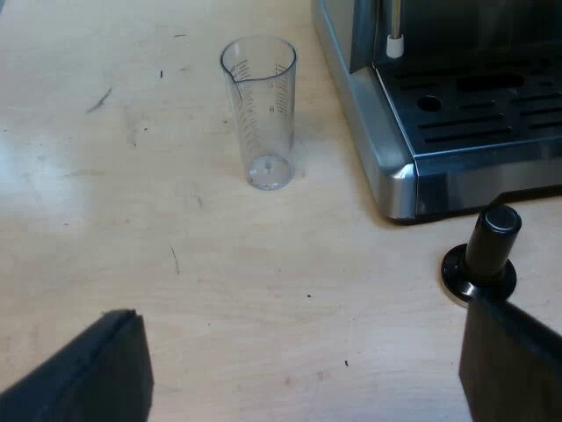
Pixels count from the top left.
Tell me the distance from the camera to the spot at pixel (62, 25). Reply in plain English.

The spot at pixel (62, 25) is at a depth of 60.7 cm.

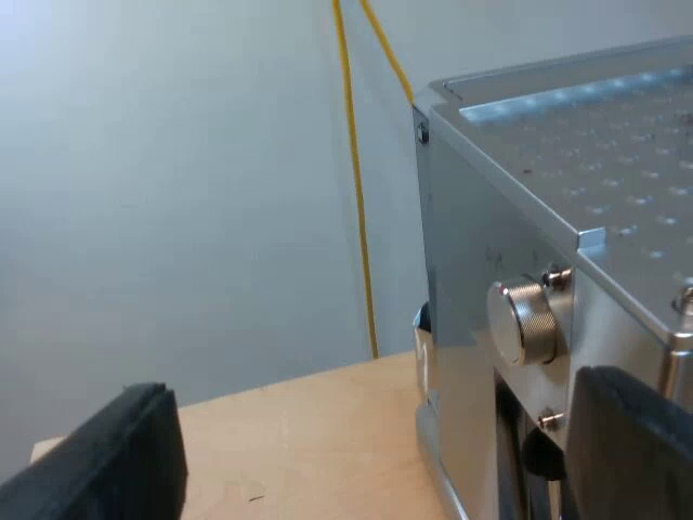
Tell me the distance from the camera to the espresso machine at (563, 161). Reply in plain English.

The espresso machine at (563, 161) is at a depth of 29.2 cm.

